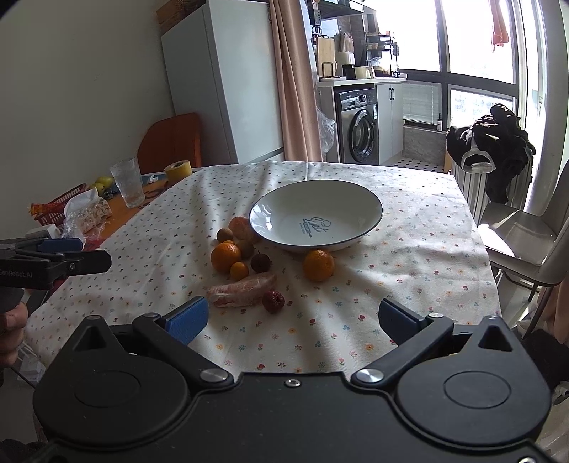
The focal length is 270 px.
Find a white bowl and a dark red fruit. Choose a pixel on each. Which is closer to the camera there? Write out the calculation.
White bowl: at (356, 199), depth: about 44.0 cm
Dark red fruit: at (273, 302), depth: about 28.8 cm
Compare the depths: 28.8 < 44.0
Answer: dark red fruit
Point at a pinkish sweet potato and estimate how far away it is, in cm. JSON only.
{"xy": [242, 289], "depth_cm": 30.3}
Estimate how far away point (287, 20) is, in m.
1.062
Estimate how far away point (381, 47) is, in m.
2.177
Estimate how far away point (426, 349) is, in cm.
6.3
